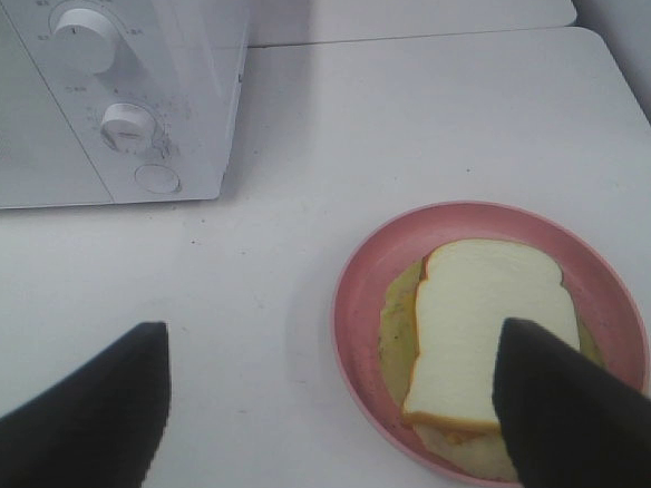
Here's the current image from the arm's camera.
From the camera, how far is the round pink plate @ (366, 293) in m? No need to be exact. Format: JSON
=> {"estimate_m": 0.42}
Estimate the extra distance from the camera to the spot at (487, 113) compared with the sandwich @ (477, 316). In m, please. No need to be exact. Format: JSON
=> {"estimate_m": 0.19}
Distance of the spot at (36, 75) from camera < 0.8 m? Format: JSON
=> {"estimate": true}
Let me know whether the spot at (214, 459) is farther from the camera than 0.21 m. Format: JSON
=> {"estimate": true}
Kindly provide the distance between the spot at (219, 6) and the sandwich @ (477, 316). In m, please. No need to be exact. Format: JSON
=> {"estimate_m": 0.35}
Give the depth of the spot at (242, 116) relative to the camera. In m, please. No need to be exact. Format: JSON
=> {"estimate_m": 0.57}
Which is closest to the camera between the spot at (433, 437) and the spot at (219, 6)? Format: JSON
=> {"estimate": "spot at (433, 437)"}
